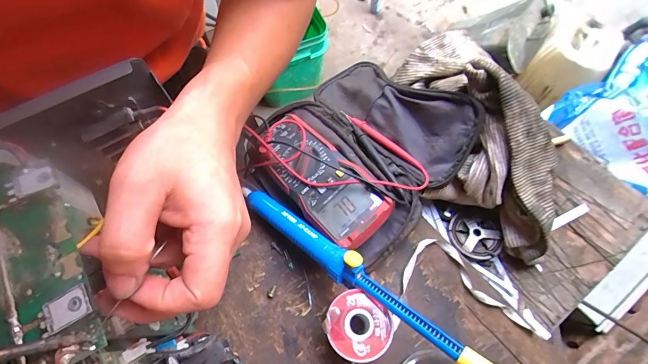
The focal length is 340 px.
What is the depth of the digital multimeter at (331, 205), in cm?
40.7
